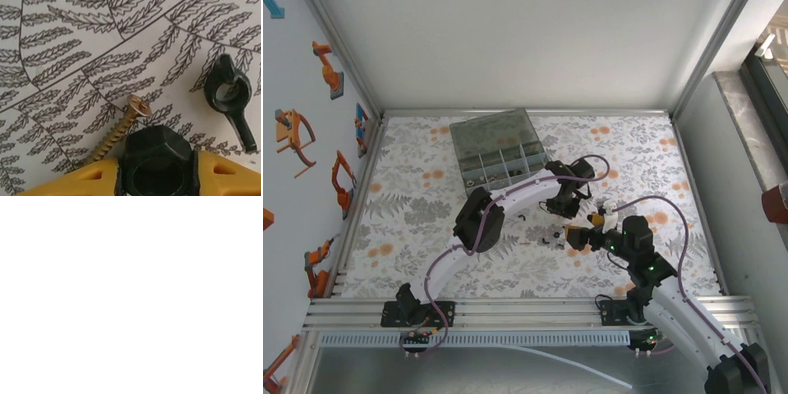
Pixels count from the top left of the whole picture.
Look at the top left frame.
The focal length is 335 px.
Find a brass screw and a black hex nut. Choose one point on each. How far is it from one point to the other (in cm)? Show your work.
Brass screw: at (117, 129), depth ~ 8.9 cm
Black hex nut: at (158, 161), depth ~ 8.8 cm
Gap in the image plane ~ 1.4 cm
Depth gap = 8.9 - 8.8 = 0.1 cm
Total distance = sqrt(gap in the image plane**2 + depth gap**2) = sqrt(1.4**2 + 0.1**2) = 1.4 cm
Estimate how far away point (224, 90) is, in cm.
8.6
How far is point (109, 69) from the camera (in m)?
0.09
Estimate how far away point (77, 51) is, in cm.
8.2
